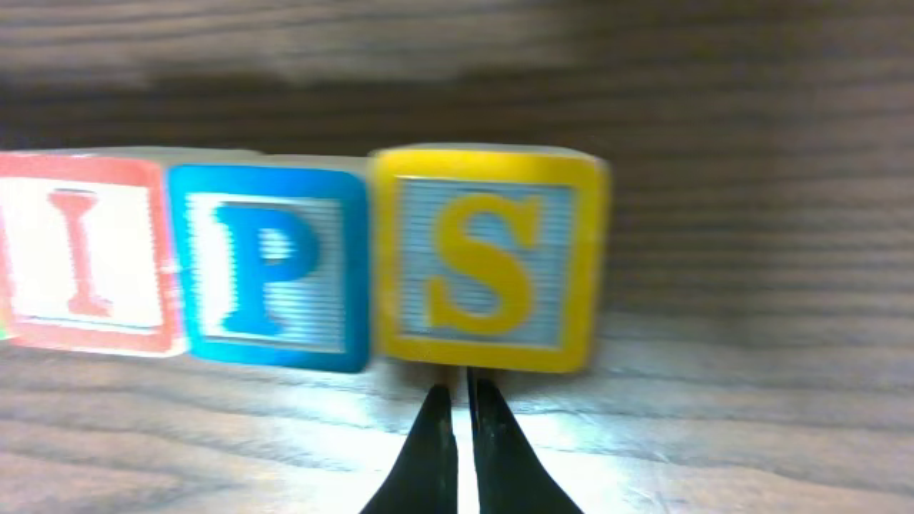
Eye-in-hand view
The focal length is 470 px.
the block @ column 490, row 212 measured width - 0.030 m
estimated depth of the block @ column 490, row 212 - 0.060 m
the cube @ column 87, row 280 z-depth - 0.069 m
